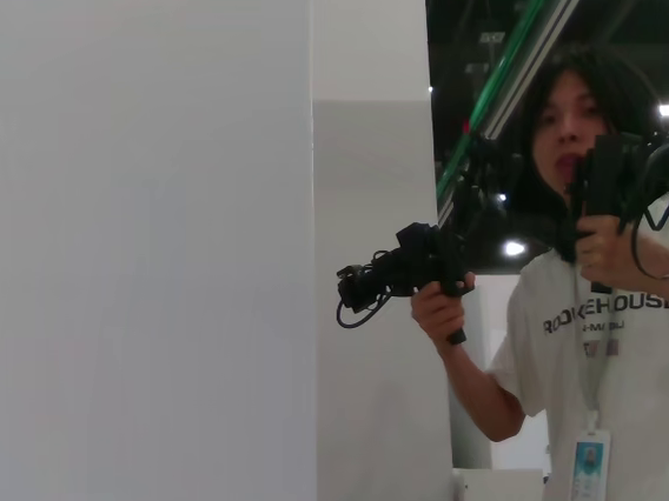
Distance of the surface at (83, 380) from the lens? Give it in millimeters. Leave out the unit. 760
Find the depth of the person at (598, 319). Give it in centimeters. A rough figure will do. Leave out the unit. 102
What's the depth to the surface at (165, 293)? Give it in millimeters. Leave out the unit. 793
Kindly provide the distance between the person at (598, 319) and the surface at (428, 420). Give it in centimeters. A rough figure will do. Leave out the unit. 90
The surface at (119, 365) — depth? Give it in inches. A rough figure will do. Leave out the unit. 30
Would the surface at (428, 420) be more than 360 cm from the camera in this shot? nope
